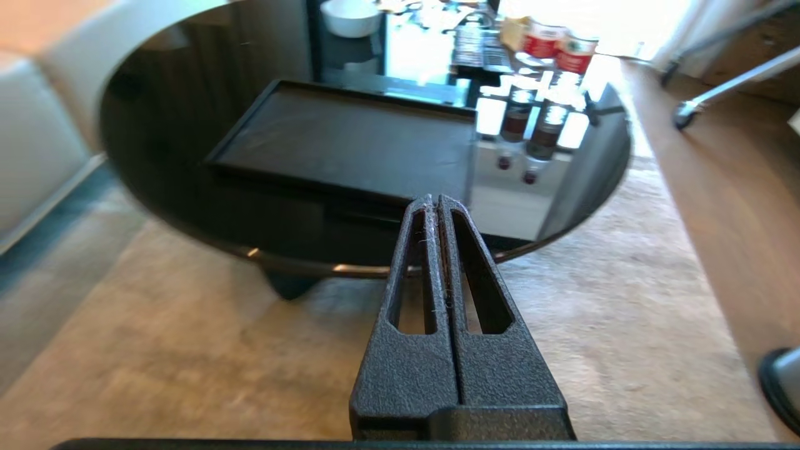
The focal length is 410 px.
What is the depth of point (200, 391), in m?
0.787
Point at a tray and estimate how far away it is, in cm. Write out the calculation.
Location: (337, 144)
Opposite edges: (231, 129), (470, 168)
Size in pixels = √((470 − 231)² + (168 − 129)²) = 242 px
True size ≈ 36.3 cm
Depth = focal length × true size ÷ size in pixels = 410 × 36.3 ÷ 242 = 61.5 cm
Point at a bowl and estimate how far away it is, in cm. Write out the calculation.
Location: (351, 17)
Opposite edges: (323, 19), (380, 19)
Size in pixels = 380 − 323 = 57 px
True size ≈ 12.6 cm
Depth = focal length × true size ÷ size in pixels = 410 × 12.6 ÷ 57 = 90.6 cm
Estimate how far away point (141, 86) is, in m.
0.694
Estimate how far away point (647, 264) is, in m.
1.088
